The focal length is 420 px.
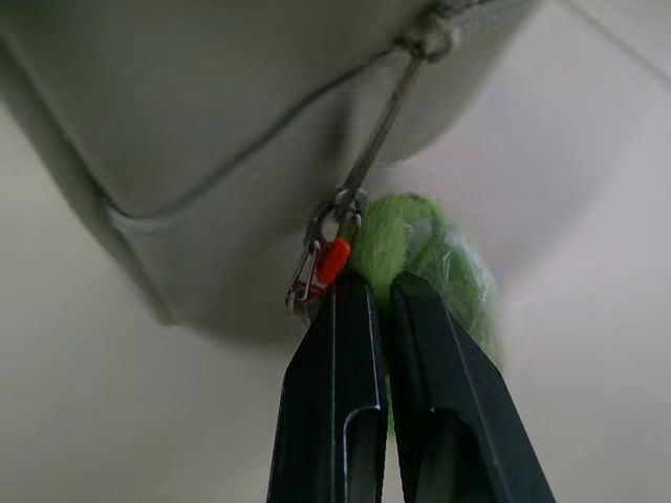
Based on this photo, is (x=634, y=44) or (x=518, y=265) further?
(x=634, y=44)

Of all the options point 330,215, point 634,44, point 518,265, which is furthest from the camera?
point 634,44

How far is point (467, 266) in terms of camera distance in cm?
9.6

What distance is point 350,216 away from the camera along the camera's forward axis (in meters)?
0.09

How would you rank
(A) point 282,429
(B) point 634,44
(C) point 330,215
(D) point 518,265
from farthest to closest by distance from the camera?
(B) point 634,44 > (D) point 518,265 > (C) point 330,215 > (A) point 282,429

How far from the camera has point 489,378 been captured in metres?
0.06

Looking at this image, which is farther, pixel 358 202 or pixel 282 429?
pixel 358 202

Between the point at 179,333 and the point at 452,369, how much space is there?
2.60 inches

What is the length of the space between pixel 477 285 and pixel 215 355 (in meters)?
0.06

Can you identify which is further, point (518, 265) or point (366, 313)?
point (518, 265)

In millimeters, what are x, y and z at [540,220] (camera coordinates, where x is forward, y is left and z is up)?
(142, -73, 11)

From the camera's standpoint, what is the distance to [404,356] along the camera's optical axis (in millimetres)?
67

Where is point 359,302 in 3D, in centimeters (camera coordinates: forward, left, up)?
(7.6, -0.5, -0.9)

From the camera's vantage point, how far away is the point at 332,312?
0.244 ft

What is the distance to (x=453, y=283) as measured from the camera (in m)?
0.09

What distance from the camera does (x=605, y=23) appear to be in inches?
7.73

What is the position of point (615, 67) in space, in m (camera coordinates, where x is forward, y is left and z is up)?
(0.185, -0.129, 0.083)

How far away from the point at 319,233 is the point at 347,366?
3.7 centimetres

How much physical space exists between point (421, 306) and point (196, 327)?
2.19 inches

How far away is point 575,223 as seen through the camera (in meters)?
0.14

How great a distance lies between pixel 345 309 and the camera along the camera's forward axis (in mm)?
75
